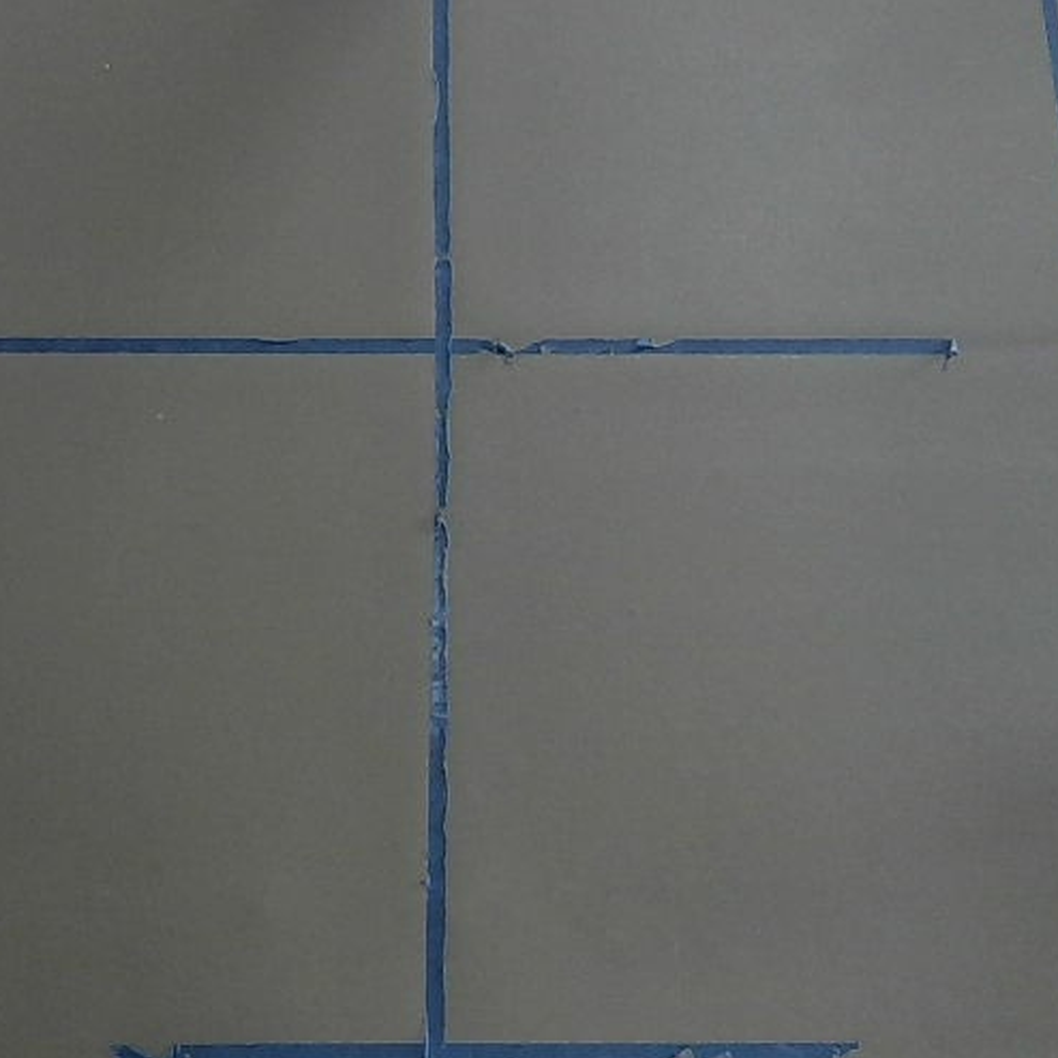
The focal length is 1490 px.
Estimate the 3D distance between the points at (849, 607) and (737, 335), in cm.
17.9
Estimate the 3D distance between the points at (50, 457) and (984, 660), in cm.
54.6
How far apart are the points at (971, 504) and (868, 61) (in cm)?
31.4
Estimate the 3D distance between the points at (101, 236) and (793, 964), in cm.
59.0
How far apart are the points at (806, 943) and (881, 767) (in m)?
0.104
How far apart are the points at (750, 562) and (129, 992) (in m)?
0.411
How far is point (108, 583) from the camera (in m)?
0.844
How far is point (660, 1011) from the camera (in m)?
0.763
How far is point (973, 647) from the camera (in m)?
0.832
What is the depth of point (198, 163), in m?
0.938
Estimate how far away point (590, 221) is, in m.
0.932
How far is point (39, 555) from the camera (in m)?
0.848
